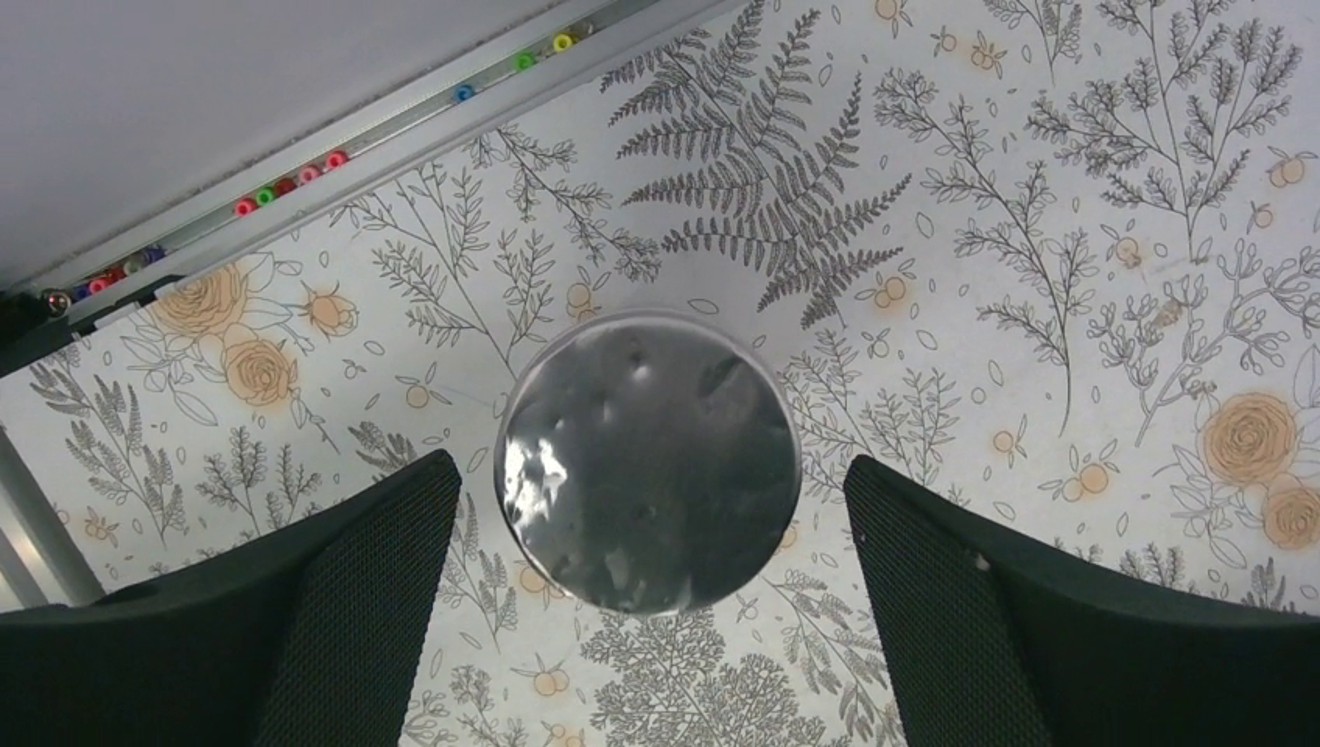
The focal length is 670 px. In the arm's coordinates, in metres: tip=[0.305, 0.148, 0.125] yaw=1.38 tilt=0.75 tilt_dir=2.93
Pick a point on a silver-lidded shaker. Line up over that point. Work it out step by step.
Silver-lidded shaker: pixel (646, 459)
Where the gripper would land: (653, 464)
Offset right in the picture: about -0.002 m
Offset up in the picture: about 0.009 m
Picture right, in the arm's axes = (cos(yaw), sin(yaw)) = (cos(1.38), sin(1.38)) = (0.190, 0.982)
Picture up, in the arm's axes = (-sin(yaw), cos(yaw)) = (-0.982, 0.190)
Move = offset right * picture right + offset up * picture up = -0.002 * (0.190, 0.982) + 0.009 * (-0.982, 0.190) = (-0.009, 0.000) m
New position = tip + move = (0.305, 0.148) + (-0.009, 0.000) = (0.296, 0.148) m
Distance to move = sqrt((-0.009)^2 + 0.000^2) = 0.009 m
Lined up before moving (within 0.02 m)? 0.009 < 0.02, so yes
